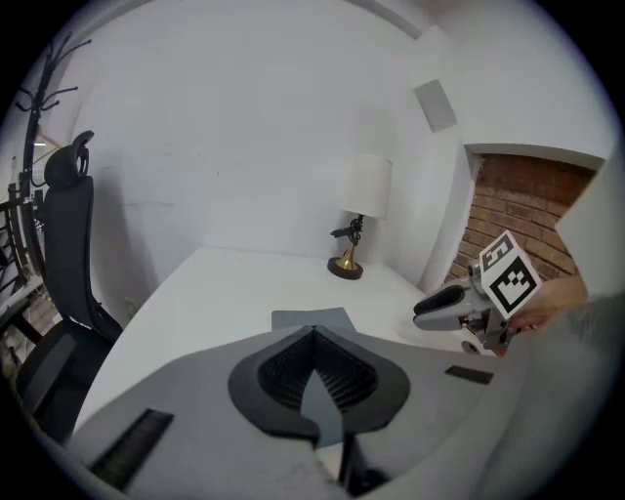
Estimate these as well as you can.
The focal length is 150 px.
Order the spot at pixel (392, 248) and the spot at pixel (359, 125) by distance to the camera: which is closest? spot at pixel (359, 125)
Order the spot at pixel (345, 241) and the spot at pixel (250, 130) by distance to the camera: which is closest? spot at pixel (250, 130)
Order the spot at pixel (384, 233) and the spot at pixel (264, 128) by distance to the camera: which is closest? spot at pixel (264, 128)
